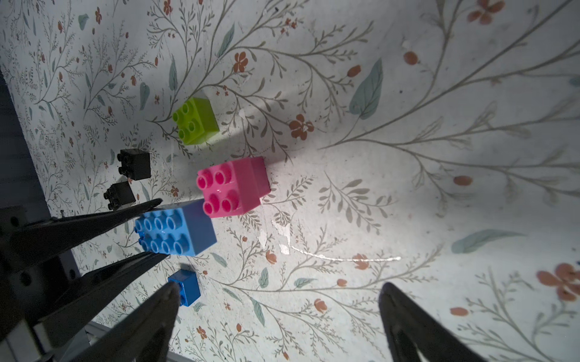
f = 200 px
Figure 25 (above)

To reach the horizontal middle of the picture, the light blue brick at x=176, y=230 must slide right.
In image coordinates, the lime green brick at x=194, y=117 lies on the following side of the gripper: left.
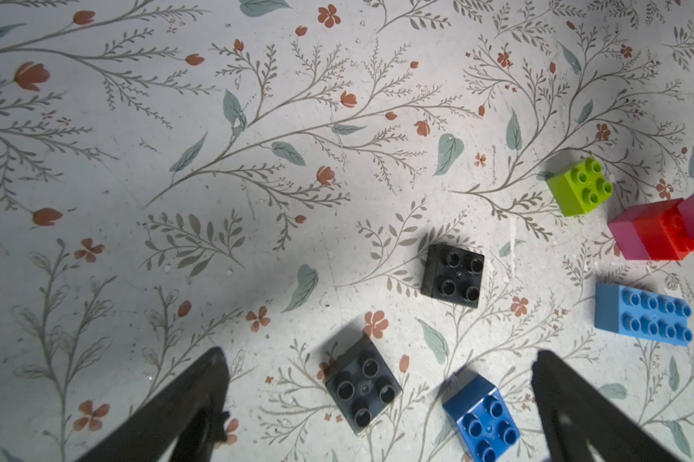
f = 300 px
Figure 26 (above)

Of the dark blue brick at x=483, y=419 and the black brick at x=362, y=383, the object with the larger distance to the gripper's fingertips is the dark blue brick.
